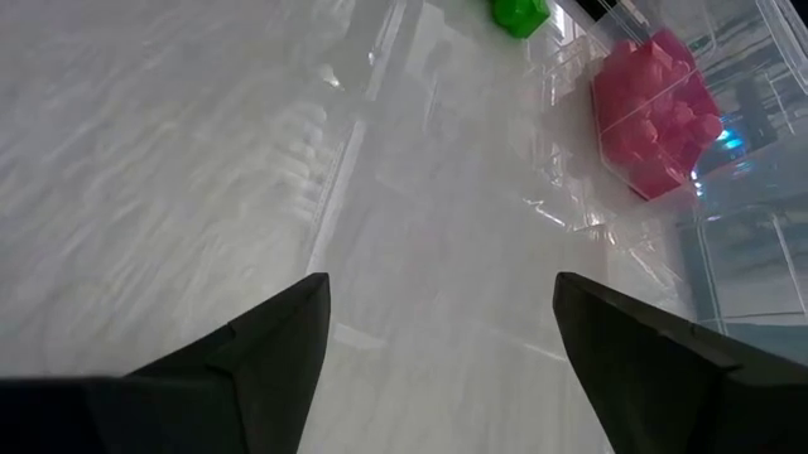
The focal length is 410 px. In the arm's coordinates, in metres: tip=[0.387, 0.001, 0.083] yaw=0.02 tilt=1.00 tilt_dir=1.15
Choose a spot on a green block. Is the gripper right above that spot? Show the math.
Green block: pixel (520, 19)
Going straight down, the gripper lands at: (312, 353)
Error right in the picture ≈ 0.143 m
Error up in the picture ≈ 0.297 m
Picture right, in the arm's axes = (cos(yaw), sin(yaw)) = (cos(0.02), sin(0.02)) = (1.000, 0.020)
Picture up, in the arm's axes = (-sin(yaw), cos(yaw)) = (-0.020, 1.000)
Move = error right × picture right + error up × picture up = 0.143 × (1.000, 0.020) + 0.297 × (-0.020, 1.000) = (0.137, 0.300) m
Target = tip + move = (0.387, 0.001) + (0.137, 0.300) = (0.524, 0.301) m
Length of the move = √(0.137² + 0.300²) = 0.330 m
Lined up (within 0.02 m)? 0.330 ≥ 0.02, so no
